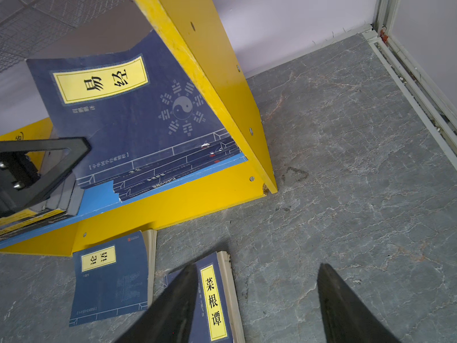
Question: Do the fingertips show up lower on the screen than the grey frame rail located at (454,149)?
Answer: Yes

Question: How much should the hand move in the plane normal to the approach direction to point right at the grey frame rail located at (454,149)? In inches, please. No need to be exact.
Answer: Right 12 in, down 1 in

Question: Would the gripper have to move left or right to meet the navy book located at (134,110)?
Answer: Left

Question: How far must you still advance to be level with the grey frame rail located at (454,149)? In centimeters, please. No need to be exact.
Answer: 23 cm

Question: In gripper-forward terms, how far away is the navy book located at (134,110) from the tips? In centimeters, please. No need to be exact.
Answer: 16 cm

